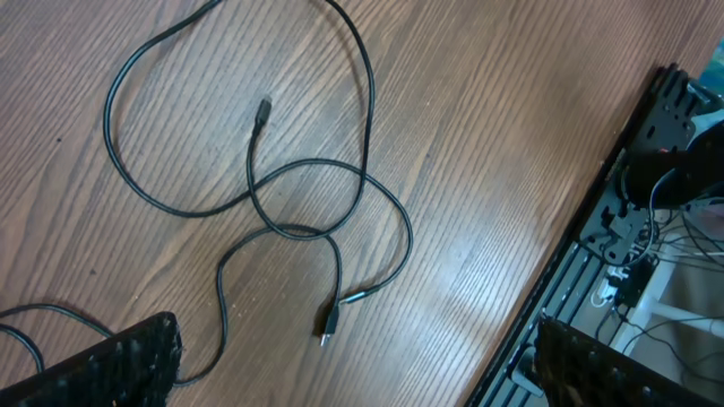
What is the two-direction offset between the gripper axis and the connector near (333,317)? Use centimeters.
Move the gripper 3.1cm left and 19.5cm down.
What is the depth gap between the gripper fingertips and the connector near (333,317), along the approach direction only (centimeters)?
Looks like 21.3cm.
